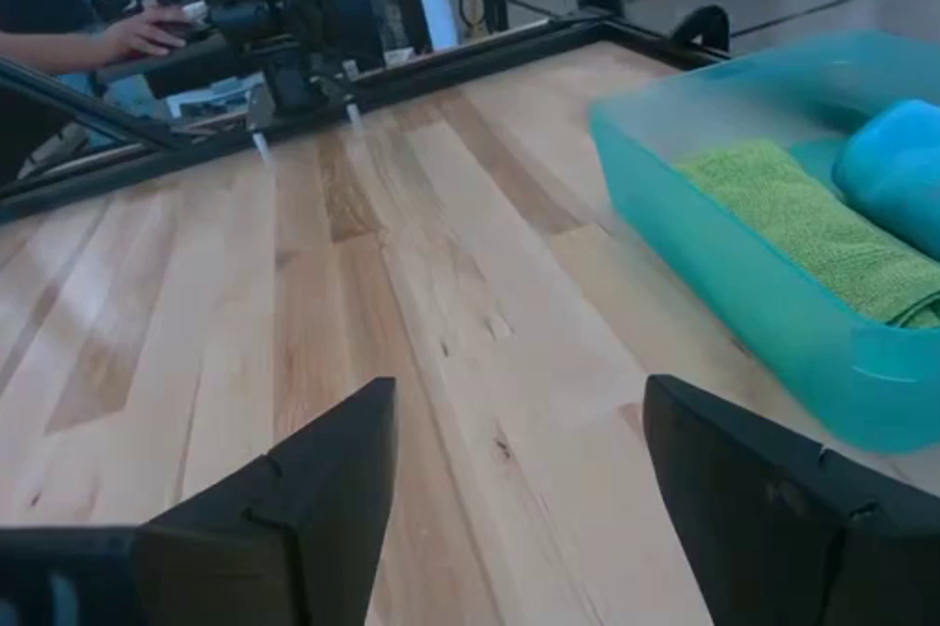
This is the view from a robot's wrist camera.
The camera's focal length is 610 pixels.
State the lateral offset of the green towel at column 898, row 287 with respect to the gripper tips. Report lengths in m. A rough figure will do. Answer in a sentence. Centering the tool tip on the green towel calls for a sideways translation of 0.15m right.
Along the tool's pointing axis, how far past the tip is the green towel? Report lengths in m. A rough figure will do. Answer in a sentence. Depth-wise, along the approach, the green towel lies in front of the fingers by 0.12m.
